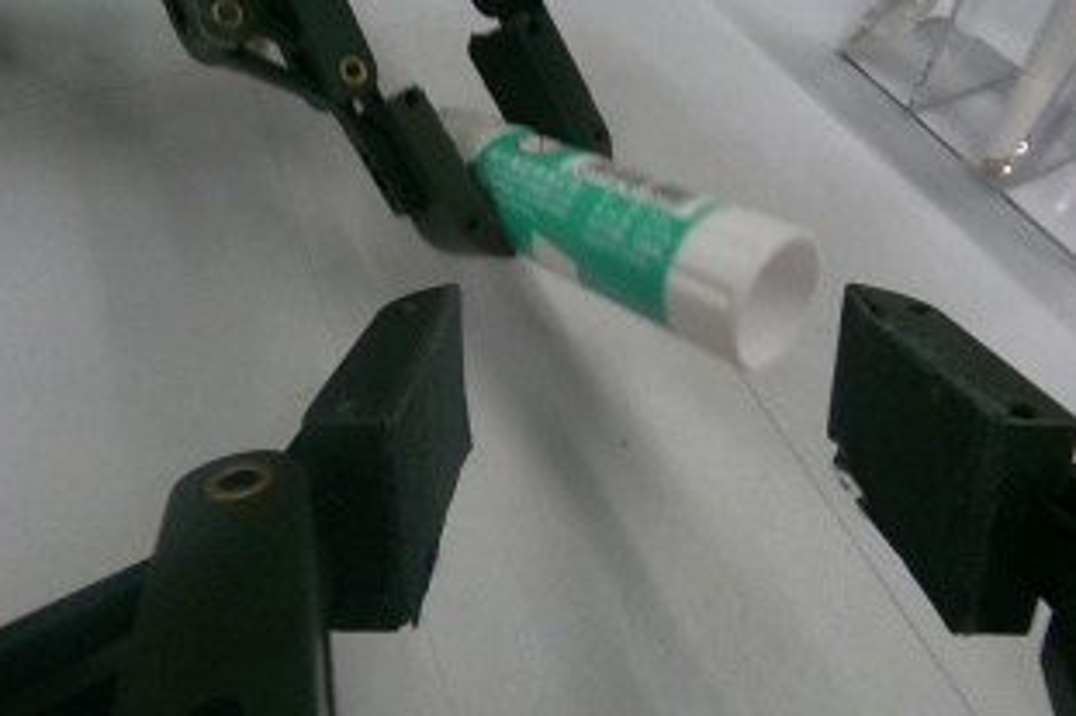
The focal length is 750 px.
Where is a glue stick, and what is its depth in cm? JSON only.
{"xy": [704, 264], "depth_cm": 12.2}
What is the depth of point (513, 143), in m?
0.155
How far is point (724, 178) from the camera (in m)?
0.236
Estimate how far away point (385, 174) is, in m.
0.148
